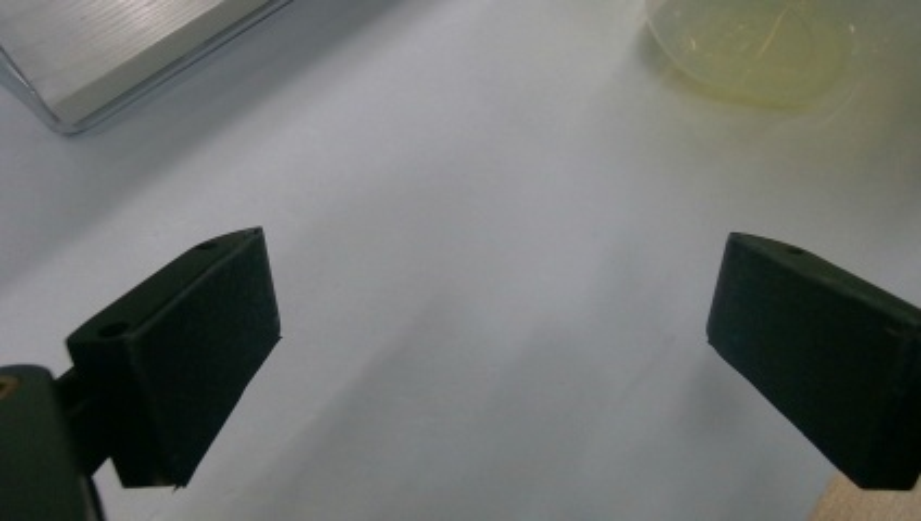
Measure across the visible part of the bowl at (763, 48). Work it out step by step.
Real span ≈ 6.2 cm
Opposite edges: (665, 54), (848, 54)
Span in the image = 848 - 665 = 183 px
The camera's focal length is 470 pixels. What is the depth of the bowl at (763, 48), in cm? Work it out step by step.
Depth = focal length · real span / span in the image = 470 · 6.2 / 183 = 15.9 cm
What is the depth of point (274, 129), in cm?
17.3
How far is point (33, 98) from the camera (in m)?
0.172
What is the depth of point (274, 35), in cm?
19.8
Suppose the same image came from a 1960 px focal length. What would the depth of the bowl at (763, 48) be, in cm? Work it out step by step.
Depth = focal length · real span / span in the image = 1960 · 6.2 / 183 = 66.4 cm
